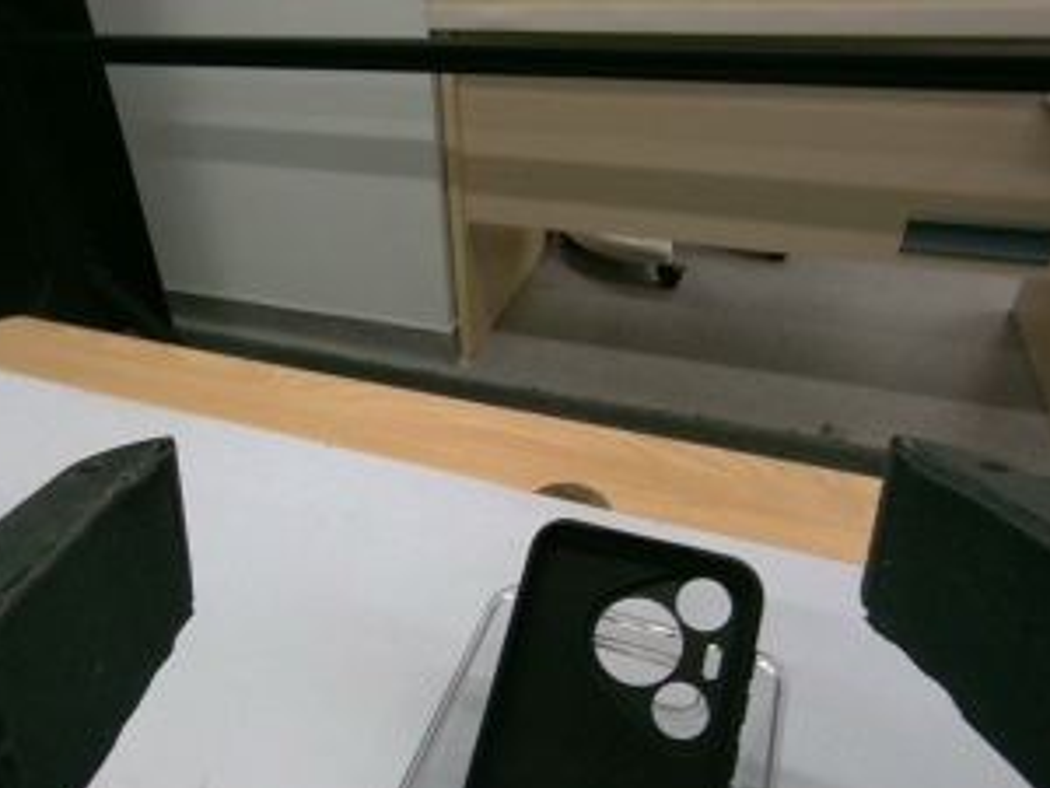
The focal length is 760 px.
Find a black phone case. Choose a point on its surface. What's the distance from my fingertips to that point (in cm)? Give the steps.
Where the fingertips would meet: pixel (519, 463), depth ≈ 11.2 cm
Black phone case: pixel (582, 775), depth ≈ 24.1 cm
Ahead = object depth − fingertip depth = 24.1 − 11.2 = 12.9 cm
Right of the fingertips ≈ 3.0 cm
Down from the fingertips ≈ 10.7 cm
Total distance = √(ahead² + right² + down²) = √(12.9² + 3.0² + 10.7²) = 17.0 cm
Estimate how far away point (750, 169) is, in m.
1.26
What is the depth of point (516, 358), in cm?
173.2
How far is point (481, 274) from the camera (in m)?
1.69
